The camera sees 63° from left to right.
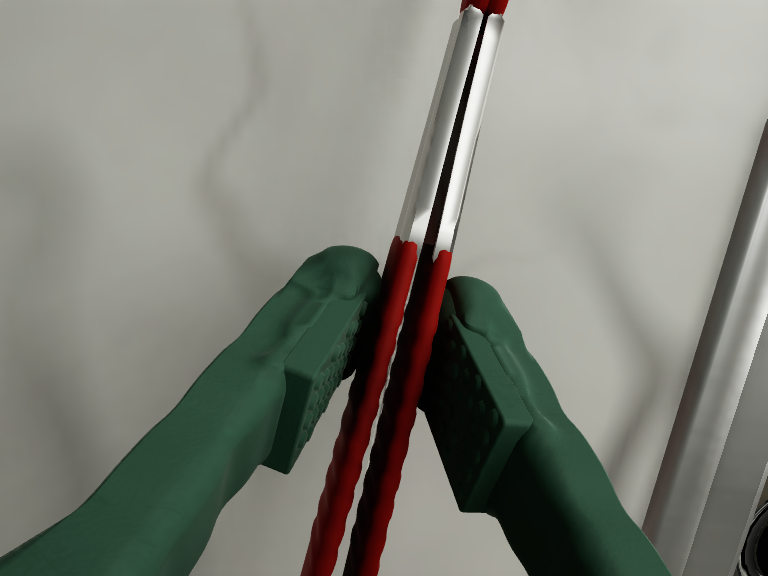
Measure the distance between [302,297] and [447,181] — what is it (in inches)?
1.54

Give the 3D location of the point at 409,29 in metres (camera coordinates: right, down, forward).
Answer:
(0.007, -0.069, 0.168)

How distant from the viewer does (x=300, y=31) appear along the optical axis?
16.5cm

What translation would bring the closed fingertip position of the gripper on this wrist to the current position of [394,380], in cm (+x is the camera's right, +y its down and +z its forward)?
(0.0, 1.1, -1.2)

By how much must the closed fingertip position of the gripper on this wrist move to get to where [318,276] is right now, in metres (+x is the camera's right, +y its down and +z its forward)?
(-0.014, -0.009, -0.018)

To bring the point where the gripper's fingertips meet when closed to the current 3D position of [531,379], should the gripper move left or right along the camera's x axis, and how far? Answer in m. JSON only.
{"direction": "right", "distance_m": 0.024}

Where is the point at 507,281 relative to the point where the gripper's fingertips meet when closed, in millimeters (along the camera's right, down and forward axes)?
(34, -9, 51)

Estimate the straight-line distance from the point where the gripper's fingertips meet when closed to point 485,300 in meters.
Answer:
0.023

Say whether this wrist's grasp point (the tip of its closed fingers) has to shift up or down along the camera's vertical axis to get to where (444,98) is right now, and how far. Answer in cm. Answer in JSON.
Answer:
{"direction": "up", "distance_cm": 4.2}

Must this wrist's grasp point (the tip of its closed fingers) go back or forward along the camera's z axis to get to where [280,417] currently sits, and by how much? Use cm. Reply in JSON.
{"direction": "back", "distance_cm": 3.6}

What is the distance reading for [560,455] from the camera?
96mm

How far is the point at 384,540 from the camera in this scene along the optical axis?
0.395ft

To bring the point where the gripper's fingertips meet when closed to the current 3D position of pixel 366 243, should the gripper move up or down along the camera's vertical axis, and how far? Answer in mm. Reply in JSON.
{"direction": "up", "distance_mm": 19}

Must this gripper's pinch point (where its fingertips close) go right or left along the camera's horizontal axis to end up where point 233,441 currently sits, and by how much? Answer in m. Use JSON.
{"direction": "left", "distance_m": 0.022}

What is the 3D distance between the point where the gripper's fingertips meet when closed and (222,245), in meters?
0.064

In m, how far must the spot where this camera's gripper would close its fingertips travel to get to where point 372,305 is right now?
0.014

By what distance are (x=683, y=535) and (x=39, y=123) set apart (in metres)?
0.231

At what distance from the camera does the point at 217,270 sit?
6.96 inches

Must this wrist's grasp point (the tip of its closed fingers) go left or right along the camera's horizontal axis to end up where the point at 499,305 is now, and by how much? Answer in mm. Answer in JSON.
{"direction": "right", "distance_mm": 20}

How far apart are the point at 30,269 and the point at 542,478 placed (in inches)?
5.74
